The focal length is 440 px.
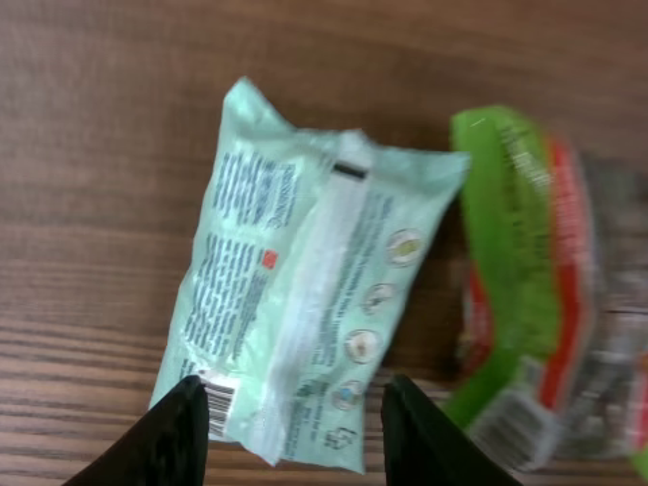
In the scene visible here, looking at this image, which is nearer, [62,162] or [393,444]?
[393,444]

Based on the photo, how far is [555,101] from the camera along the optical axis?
178 millimetres

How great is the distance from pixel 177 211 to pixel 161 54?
53 mm

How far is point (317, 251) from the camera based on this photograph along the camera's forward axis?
13.4 centimetres

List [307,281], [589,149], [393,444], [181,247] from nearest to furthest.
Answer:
[393,444], [307,281], [181,247], [589,149]

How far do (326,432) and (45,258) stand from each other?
115 mm

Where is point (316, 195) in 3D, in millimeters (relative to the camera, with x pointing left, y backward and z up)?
(2, -133, 15)

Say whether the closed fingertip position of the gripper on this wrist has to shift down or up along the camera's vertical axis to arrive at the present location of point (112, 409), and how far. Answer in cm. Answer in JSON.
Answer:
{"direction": "down", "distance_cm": 3.0}

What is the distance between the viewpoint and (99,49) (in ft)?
0.461

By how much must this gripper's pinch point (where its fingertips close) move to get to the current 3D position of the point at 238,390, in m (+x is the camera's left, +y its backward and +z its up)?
(0.021, -0.046, -0.014)

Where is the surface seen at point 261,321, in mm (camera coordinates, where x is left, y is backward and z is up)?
(20, -137, -25)

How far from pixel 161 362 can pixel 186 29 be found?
0.120m

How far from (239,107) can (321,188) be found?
1.49 inches

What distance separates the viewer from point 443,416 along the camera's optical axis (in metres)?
0.075

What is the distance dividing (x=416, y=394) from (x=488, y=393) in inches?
3.63

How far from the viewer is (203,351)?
5.49 inches

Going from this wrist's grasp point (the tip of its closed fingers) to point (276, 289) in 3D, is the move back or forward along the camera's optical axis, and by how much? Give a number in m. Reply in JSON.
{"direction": "forward", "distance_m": 0.041}

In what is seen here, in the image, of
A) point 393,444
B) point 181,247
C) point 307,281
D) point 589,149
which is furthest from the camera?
point 589,149

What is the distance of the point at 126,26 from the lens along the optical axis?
0.141 m

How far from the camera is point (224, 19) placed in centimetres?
14.7

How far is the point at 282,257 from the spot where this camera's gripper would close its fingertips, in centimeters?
5.1

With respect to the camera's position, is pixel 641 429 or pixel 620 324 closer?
pixel 620 324

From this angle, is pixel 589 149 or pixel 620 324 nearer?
pixel 620 324

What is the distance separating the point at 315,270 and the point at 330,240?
10 mm

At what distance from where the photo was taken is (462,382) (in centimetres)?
17.7

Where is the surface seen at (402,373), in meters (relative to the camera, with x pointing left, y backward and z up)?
(-0.033, -0.184, -0.054)

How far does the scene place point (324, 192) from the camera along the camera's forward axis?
0.437 feet
